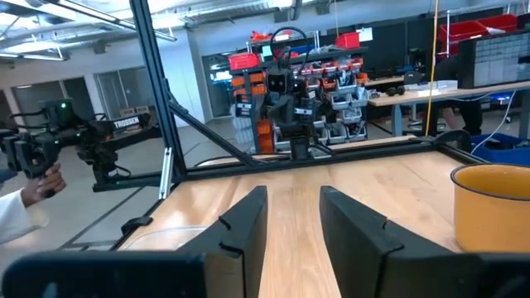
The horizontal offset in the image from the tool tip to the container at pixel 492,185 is 29cm to the right.
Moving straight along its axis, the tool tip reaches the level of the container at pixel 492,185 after 22cm.
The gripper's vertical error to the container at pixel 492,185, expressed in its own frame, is 11cm down.
